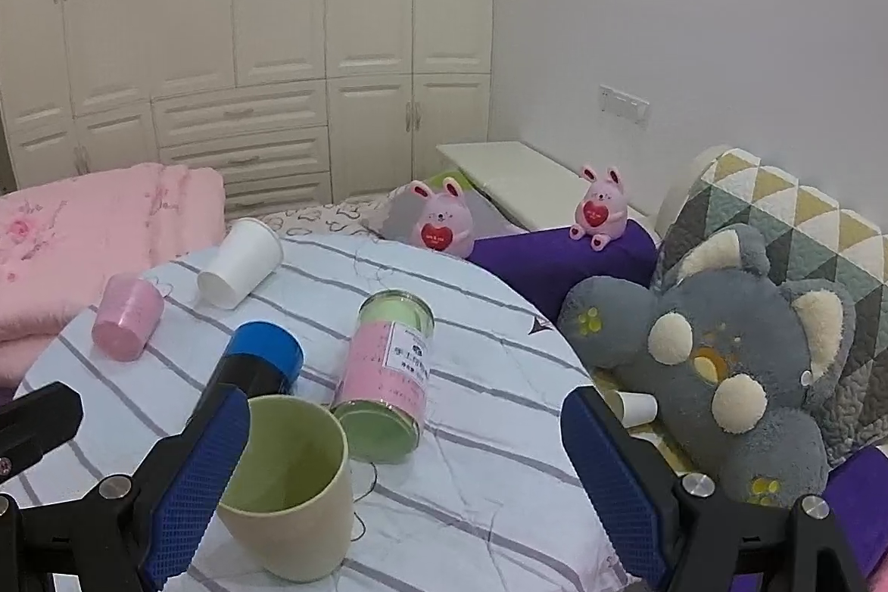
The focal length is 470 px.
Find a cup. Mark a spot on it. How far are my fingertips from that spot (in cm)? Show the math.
Where the fingertips would meet: pixel (406, 399), depth ≈ 12.9 cm
Cup: pixel (249, 254), depth ≈ 47.5 cm
Ahead = object depth − fingertip depth = 47.5 − 12.9 = 34.6 cm
Right of the fingertips ≈ -16.3 cm
Down from the fingertips ≈ -5.3 cm
Distance = √(ahead² + right² + down²) = √(34.6² + (-16.3)² + (-5.3)²) = 38.6 cm
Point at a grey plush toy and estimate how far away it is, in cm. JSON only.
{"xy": [736, 357], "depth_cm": 58.5}
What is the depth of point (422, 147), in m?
2.178
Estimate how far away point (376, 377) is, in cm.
30.5
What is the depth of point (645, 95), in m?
1.172
